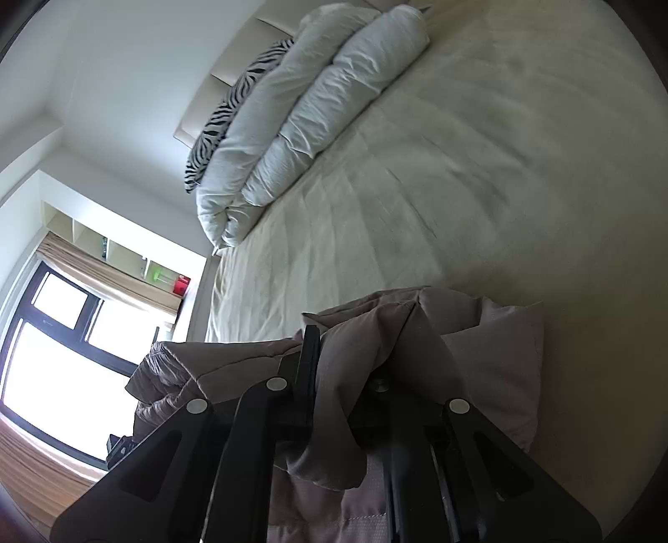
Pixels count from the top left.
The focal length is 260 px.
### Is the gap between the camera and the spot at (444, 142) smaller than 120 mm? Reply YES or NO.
NO

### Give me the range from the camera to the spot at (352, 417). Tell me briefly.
Its depth is about 72 mm.

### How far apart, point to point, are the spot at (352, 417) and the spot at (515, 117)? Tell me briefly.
Estimated: 319 mm.

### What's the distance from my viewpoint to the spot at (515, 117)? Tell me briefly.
It's about 191 mm away.

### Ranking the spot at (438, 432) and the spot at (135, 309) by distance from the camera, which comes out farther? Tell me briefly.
The spot at (135, 309) sits farther back.

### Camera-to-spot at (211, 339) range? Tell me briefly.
Its depth is about 710 mm.

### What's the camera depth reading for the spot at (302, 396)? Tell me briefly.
It's roughly 75 mm from the lens.

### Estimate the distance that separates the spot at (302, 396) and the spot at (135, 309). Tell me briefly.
It's about 2546 mm.

